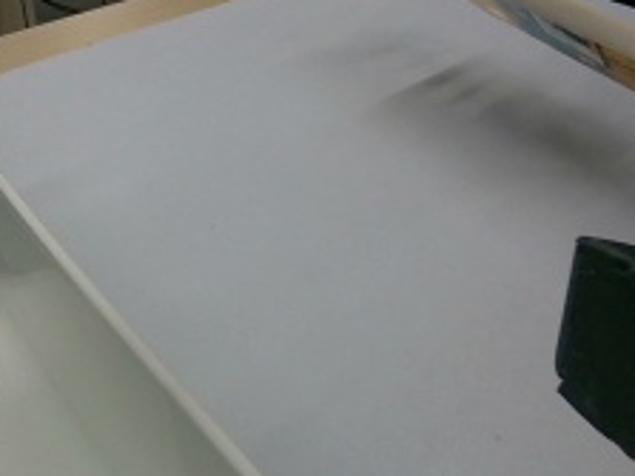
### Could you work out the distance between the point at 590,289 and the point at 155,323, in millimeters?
194 millimeters

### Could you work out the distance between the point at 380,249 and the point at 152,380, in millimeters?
189 millimeters

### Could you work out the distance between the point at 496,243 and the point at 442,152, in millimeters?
76 millimeters

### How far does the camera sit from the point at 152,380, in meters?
0.131 meters

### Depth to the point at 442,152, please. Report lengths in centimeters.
37.4 centimeters

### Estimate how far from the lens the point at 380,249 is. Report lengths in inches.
12.1 inches

